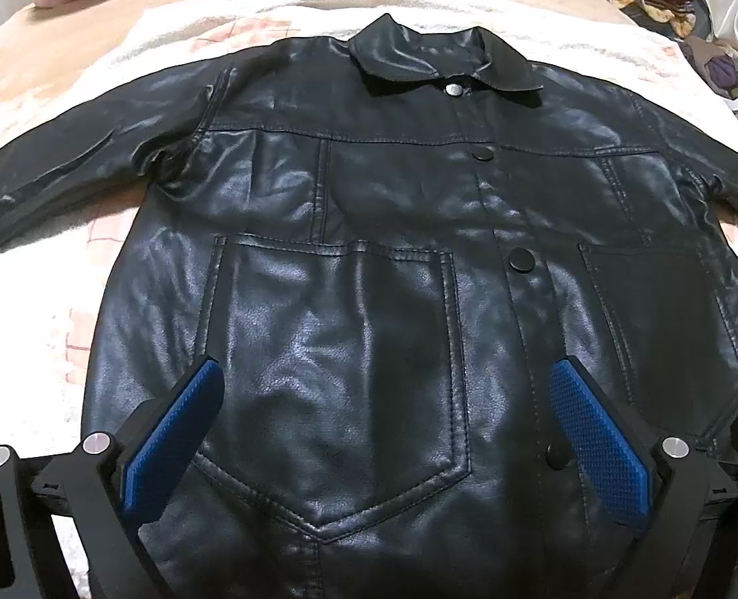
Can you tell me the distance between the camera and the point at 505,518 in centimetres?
15.3

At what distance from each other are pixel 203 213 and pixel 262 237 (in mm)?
49

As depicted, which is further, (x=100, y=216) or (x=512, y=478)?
(x=100, y=216)

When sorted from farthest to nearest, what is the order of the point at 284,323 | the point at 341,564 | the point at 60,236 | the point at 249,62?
the point at 249,62, the point at 60,236, the point at 284,323, the point at 341,564

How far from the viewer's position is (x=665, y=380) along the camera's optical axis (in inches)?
7.26

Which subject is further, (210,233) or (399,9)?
(399,9)

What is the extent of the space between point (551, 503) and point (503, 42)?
0.439 meters

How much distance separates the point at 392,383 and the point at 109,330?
147mm

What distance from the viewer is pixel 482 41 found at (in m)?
0.363

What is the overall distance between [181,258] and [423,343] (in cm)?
13.5

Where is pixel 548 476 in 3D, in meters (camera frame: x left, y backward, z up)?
(-0.082, -0.163, -0.085)

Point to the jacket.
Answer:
[384,254]

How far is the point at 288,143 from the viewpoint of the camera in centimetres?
26.8

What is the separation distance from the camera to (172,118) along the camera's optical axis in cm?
25.8

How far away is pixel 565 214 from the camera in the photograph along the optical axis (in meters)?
0.254

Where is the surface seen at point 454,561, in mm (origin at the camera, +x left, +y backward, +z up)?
(-35, -142, -112)

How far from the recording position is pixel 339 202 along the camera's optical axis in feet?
0.804

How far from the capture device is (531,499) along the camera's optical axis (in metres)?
0.157
